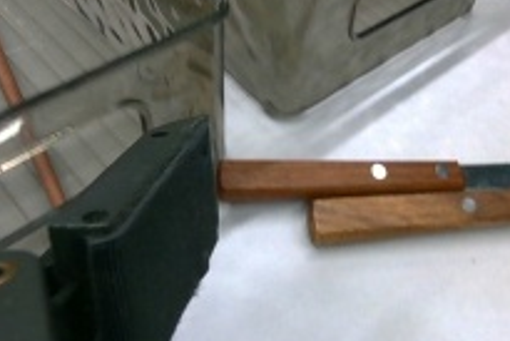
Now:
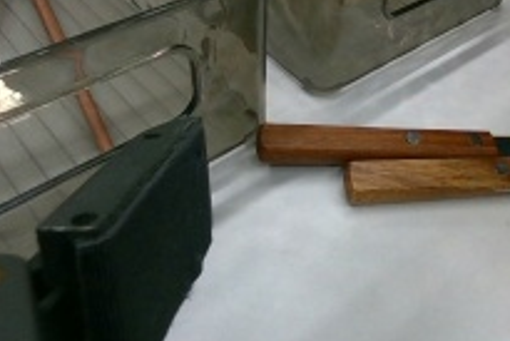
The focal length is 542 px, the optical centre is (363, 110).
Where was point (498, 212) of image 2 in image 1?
[464, 248]
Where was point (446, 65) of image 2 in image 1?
[414, 82]
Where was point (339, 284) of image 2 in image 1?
[302, 336]
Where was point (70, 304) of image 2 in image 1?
on the gripper
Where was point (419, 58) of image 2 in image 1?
[386, 74]
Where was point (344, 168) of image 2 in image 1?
[307, 205]
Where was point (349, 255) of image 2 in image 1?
[312, 302]
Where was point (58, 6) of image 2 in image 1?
out of view
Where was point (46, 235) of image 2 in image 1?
on the gripper
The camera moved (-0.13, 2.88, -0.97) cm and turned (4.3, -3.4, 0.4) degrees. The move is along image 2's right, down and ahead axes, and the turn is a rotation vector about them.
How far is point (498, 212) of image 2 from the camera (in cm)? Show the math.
In image 1: (464, 248)
Lens distortion: small
Without the rotation = (464, 248) rotated by (-4.3, 3.4, -0.4) degrees = (502, 294)
Shift in y = 294 - 212 = 82 px
Pixels from centre = 294 - 110 = 184 px
Depth = (focal length · move down - pixels from centre · move ahead) / shift = (542 · 2.88 - 184 · (-0.97)) / 82 = (1560.96 - (-178.48)) / 82 = 1739.44 / 82 = 21.2 cm
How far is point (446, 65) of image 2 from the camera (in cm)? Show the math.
In image 1: (414, 82)
Lens distortion: small
Without the rotation = (414, 82) rotated by (-4.3, 3.4, -0.4) degrees = (447, 122)
Shift in y = 122 - 65 = 57 px
Pixels from centre = 122 - 110 = 12 px
Depth = (focal length · move down - pixels from centre · move ahead) / shift = (542 · 2.88 - 12 · (-0.97)) / 57 = (1560.96 - (-11.64)) / 57 = 1572.6 / 57 = 27.6 cm
